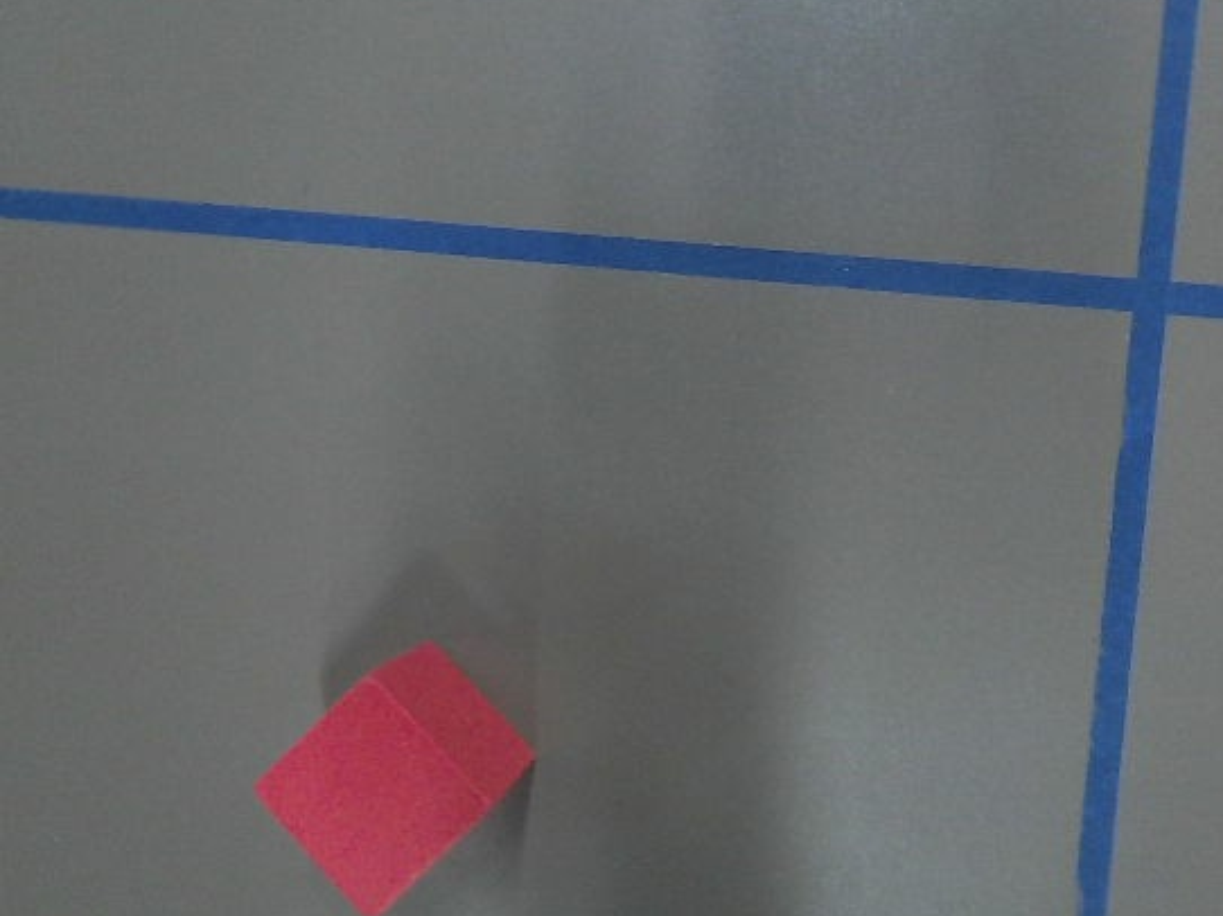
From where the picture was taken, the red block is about 11 inches away.
